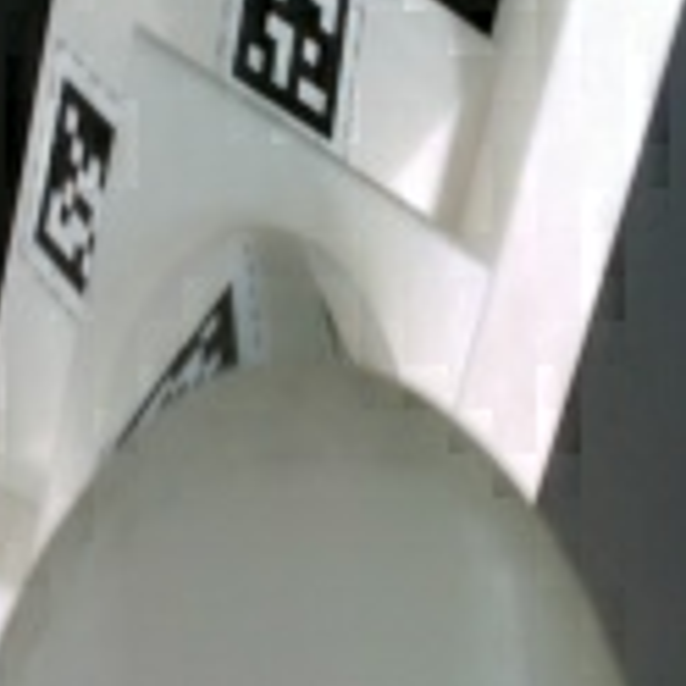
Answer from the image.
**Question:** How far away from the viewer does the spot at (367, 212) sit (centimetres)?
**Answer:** The depth is 12.5 centimetres.

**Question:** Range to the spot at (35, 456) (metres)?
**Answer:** Somewhere near 0.177 metres.

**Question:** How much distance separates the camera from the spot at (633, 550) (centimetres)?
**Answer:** Maybe 22.0 centimetres.

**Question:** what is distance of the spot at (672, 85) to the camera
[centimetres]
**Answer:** 20.0 centimetres or so.

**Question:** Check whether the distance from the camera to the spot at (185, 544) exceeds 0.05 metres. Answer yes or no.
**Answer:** yes

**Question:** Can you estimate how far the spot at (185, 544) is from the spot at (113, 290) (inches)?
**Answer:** Approximately 2.3 inches.

